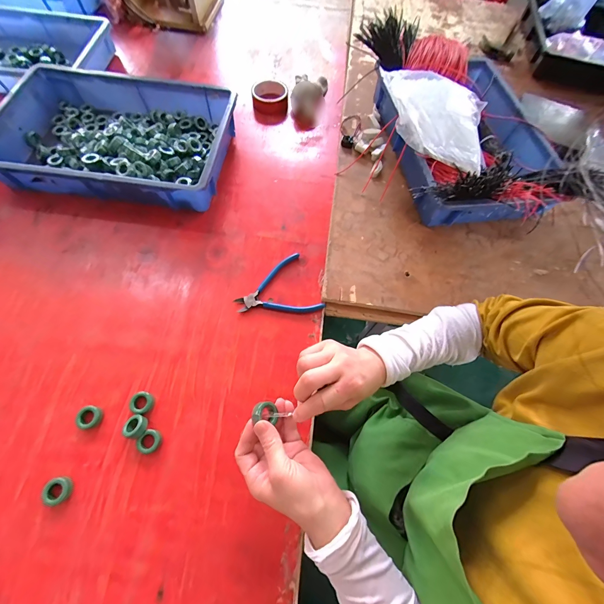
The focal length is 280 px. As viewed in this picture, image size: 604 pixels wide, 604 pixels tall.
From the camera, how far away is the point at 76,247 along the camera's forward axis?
0.513m

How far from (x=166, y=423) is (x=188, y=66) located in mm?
873

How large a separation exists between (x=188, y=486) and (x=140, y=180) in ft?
1.602

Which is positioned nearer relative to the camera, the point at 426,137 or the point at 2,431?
the point at 2,431

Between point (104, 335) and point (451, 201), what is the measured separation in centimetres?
61.5

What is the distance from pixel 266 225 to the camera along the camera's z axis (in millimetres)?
557

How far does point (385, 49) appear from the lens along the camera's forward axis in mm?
633

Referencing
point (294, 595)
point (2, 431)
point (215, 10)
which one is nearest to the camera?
point (294, 595)

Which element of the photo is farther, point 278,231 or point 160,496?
point 278,231

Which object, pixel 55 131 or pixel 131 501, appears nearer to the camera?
pixel 131 501

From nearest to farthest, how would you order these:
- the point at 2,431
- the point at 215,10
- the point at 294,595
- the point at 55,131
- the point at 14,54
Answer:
the point at 294,595
the point at 2,431
the point at 55,131
the point at 14,54
the point at 215,10

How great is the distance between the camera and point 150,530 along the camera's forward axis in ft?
1.182

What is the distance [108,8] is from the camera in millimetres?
798

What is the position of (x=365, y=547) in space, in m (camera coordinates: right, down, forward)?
(0.065, 0.250, 0.288)

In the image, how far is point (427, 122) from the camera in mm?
532

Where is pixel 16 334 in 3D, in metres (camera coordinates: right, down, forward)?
(-0.451, 0.051, 0.446)

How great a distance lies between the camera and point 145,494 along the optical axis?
1.226 feet

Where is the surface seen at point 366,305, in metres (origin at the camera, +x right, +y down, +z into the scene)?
(0.112, 0.007, 0.493)

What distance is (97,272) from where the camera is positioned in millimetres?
491

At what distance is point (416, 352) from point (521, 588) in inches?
8.67

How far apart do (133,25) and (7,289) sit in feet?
2.787

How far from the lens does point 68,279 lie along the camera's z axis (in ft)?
1.585

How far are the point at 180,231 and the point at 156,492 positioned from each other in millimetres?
423
